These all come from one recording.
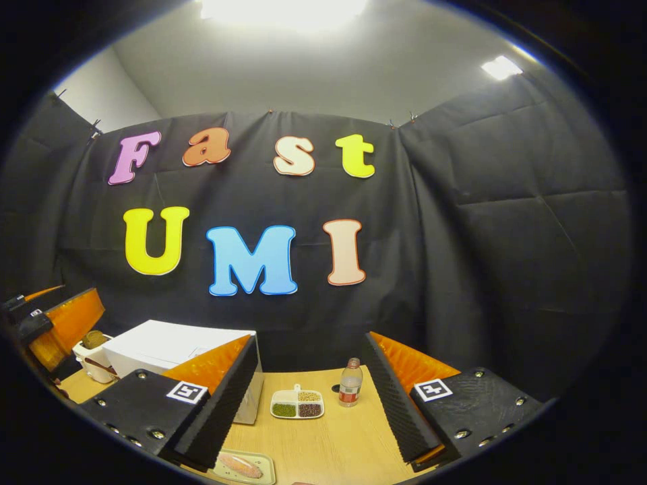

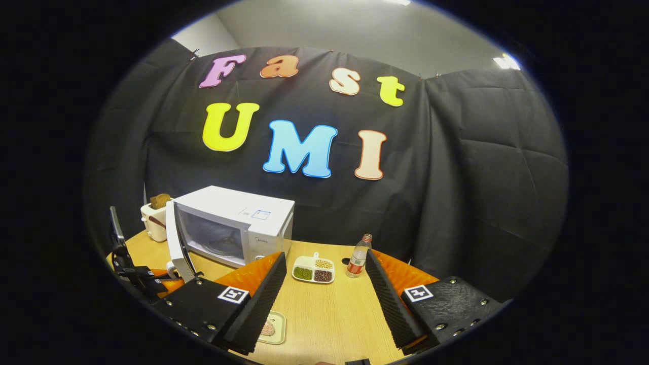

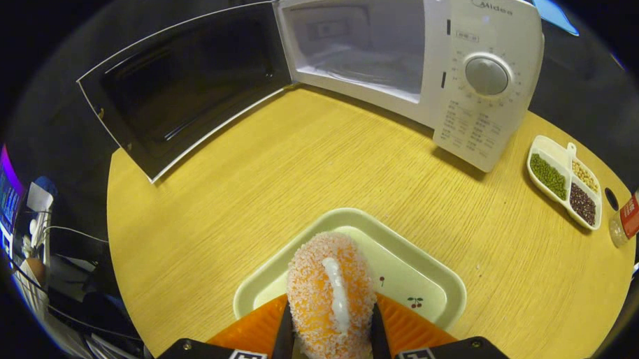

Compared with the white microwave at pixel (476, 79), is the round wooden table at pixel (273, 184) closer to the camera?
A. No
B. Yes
A
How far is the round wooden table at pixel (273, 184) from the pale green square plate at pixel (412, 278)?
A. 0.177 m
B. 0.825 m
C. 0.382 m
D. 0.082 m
A
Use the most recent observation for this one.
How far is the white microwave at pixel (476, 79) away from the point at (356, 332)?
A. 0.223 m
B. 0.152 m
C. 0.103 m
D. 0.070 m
A
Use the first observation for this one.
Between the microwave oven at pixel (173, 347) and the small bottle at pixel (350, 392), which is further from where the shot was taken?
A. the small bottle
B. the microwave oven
A
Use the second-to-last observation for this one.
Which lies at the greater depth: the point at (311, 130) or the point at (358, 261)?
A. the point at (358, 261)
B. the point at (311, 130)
B
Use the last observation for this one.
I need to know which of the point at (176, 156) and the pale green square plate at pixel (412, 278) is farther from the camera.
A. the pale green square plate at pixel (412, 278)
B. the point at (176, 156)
B
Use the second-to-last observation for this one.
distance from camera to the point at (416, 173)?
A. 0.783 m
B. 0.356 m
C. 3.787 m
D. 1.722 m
A
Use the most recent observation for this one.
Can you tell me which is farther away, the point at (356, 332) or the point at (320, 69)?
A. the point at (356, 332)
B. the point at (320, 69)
B
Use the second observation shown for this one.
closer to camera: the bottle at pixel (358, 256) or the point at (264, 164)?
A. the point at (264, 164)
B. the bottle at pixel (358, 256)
B
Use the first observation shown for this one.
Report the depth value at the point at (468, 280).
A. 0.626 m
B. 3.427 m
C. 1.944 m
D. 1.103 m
A
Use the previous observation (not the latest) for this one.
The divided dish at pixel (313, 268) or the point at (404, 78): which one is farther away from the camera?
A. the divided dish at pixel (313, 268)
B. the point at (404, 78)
B
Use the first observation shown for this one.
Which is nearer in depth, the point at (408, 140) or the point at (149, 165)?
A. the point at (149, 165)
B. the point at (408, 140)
A
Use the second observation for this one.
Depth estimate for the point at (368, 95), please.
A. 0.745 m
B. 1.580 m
A
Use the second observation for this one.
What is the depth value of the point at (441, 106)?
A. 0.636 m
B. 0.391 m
A
